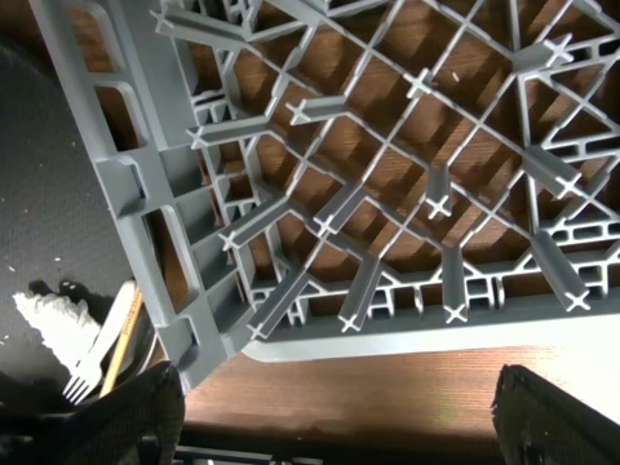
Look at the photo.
Q1. Give me the range from the camera to the surface at (x=87, y=265). Use centimetres.
A1. 38.2 cm

Q2. What distance is the surface at (x=151, y=199) from the camera at, in centimetres?
A2. 24.3 cm

Q3. I need to know which is nearer the camera, the surface at (x=227, y=198) or the surface at (x=235, y=227).
A3. The surface at (x=235, y=227)

Q4. Tell me the distance between the camera and the surface at (x=184, y=351). Use centimetres.
A4. 25.8 cm

Q5. Say whether the surface at (x=163, y=319) is located less than 40 cm from the camera that shot this. True or false?
A5. True

Q6. Tell me how far into the scene the surface at (x=339, y=125) sits, measured from the camera. Use centimetres.
A6. 27.6 cm

